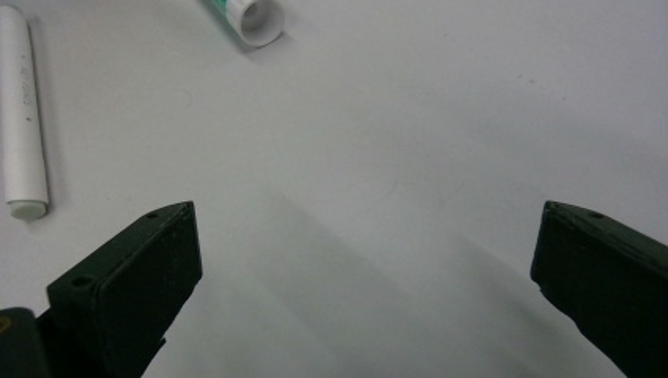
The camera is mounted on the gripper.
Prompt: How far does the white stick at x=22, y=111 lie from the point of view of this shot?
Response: roughly 15.4cm

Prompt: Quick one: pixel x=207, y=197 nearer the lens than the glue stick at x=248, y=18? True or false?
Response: true

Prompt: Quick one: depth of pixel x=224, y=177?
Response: roughly 14.0cm

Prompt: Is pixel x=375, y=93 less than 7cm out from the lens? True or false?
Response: false

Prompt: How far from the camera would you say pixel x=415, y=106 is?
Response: roughly 15.0cm

